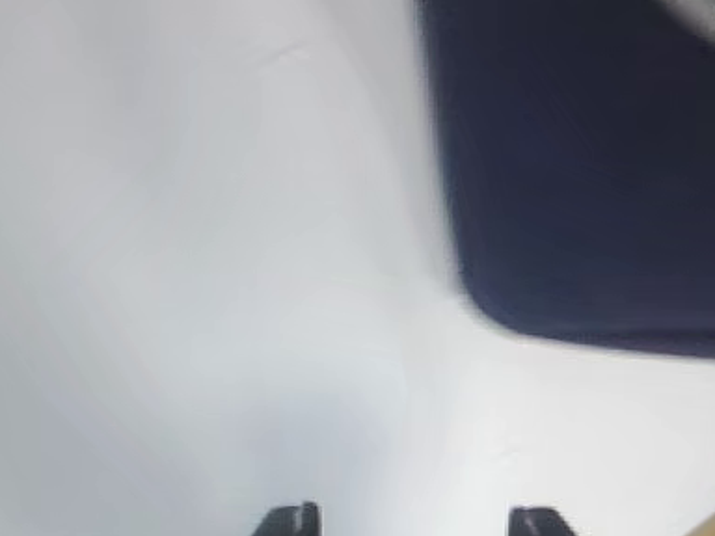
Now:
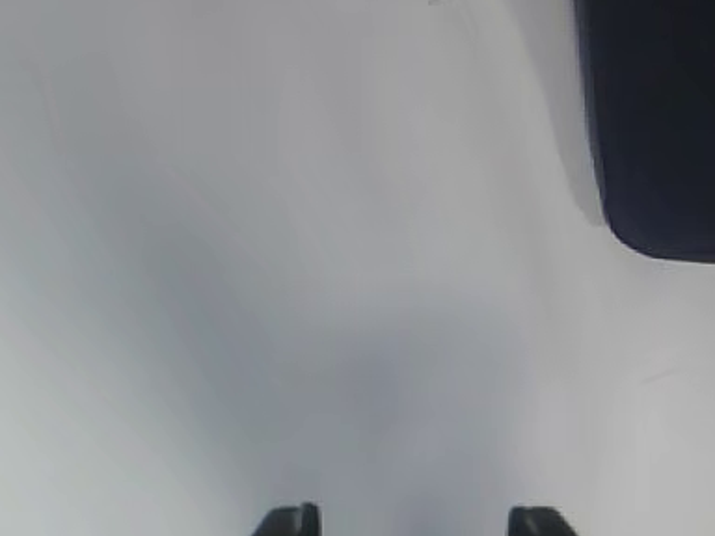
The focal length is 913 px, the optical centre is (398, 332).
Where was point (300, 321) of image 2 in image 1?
[136, 398]
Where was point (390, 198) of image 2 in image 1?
[244, 258]
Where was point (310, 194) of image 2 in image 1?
[151, 253]
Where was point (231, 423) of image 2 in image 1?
[49, 521]
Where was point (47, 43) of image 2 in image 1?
out of view
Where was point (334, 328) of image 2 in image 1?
[176, 405]
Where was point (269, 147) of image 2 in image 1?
[103, 199]
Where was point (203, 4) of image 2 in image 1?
[26, 28]
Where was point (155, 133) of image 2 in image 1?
out of view
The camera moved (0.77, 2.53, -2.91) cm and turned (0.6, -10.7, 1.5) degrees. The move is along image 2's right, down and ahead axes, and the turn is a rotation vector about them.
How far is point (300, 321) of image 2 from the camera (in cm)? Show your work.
Same point in image 1: (136, 398)
Lens distortion: small
Corrected for the turn = (136, 398) rotated by (-0.6, 10.7, -1.5) degrees = (315, 410)
Shift in y = 410 - 321 = 89 px
Pixels from centre = 410 - 332 = 78 px
Depth = (focal length · move down - pixels from centre · move ahead) / shift = (913 · 2.53 - 78 · (-2.91)) / 89 = (2309.89 - (-226.98)) / 89 = 2536.87 / 89 = 28.5 cm
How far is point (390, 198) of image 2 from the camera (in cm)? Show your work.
Same point in image 1: (244, 258)
Lens distortion: small
Corrected for the turn = (244, 258) rotated by (-0.6, 10.7, -1.5) degrees = (414, 270)
Shift in y = 270 - 198 = 72 px
Pixels from centre = 270 - 332 = -62 px
Depth = (focal length · move down - pixels from centre · move ahead) / shift = (913 · 2.53 - (-62) · (-2.91)) / 72 = (2309.89 - 180.42) / 72 = 2129.47 / 72 = 29.6 cm
